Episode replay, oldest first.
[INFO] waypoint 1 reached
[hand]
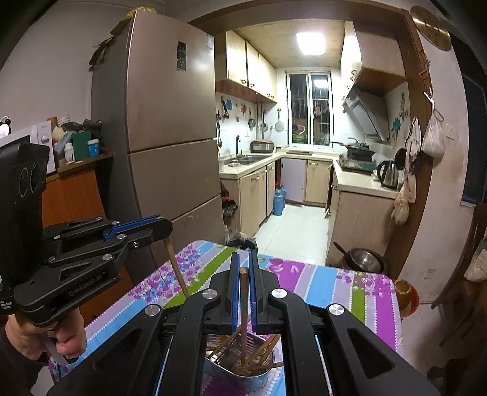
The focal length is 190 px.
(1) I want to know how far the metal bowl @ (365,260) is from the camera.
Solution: 116.7 centimeters
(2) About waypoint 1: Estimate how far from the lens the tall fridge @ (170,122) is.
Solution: 73.6 centimeters
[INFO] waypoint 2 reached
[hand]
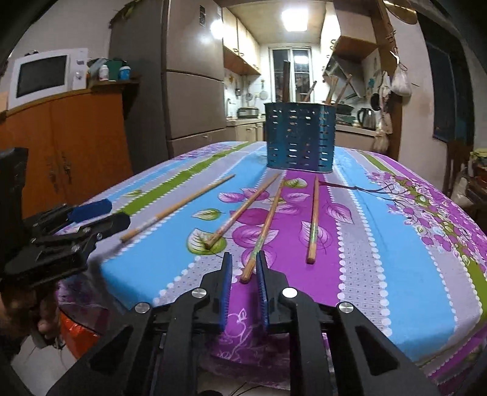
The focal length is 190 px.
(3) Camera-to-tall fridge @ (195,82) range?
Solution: 83.1 centimeters
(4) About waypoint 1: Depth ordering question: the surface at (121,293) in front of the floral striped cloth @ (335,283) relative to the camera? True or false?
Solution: false
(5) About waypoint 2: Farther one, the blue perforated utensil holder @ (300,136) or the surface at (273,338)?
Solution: the blue perforated utensil holder @ (300,136)
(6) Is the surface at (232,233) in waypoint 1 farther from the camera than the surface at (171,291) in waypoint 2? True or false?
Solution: true
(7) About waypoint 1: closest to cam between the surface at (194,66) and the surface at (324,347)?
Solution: the surface at (324,347)
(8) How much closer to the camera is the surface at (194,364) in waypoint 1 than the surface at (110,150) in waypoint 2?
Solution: 67.2 centimeters
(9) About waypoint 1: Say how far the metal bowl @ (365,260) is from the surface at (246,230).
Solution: 114.7 centimeters
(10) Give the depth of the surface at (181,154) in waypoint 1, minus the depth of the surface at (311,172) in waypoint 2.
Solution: 48.2 centimeters
